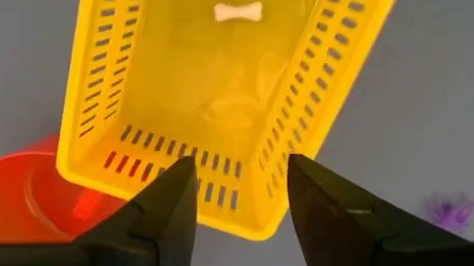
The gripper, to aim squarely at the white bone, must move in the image up.
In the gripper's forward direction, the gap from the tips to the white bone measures 9.5 cm.
